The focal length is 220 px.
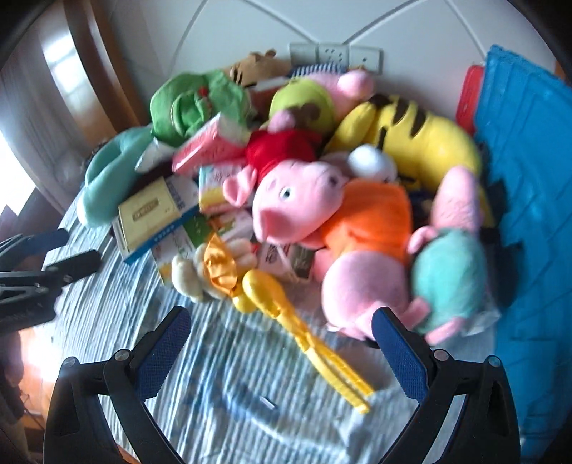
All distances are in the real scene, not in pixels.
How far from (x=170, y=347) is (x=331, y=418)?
19.6 centimetres

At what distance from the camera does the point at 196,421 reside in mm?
182

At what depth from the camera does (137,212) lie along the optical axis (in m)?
0.296

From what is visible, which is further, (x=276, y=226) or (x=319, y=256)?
(x=319, y=256)

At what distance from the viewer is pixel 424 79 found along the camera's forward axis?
38.5 cm

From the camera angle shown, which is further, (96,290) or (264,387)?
(96,290)

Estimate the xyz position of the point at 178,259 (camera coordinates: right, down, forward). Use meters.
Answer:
(-0.128, 0.020, 0.252)

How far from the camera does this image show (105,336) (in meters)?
0.246

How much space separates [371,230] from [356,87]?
20.6 centimetres

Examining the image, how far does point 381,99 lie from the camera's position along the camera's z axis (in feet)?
0.832

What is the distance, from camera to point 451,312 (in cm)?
14.1

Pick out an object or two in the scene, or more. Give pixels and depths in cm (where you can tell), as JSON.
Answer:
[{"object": "yellow striped tiger plush", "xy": [422, 139], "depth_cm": 24.2}, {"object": "gold box", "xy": [148, 210], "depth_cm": 29.6}, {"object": "yellow plastic tong toy", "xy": [304, 328], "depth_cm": 20.4}, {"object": "blue plastic crate", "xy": [532, 200]}]

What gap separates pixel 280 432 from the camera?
0.565 ft

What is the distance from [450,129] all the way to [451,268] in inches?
8.95

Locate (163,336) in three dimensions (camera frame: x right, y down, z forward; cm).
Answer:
(-5.0, 4.0, 7.9)

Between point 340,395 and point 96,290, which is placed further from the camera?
point 96,290

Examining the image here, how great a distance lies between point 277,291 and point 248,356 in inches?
3.36

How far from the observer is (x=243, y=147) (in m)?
0.294
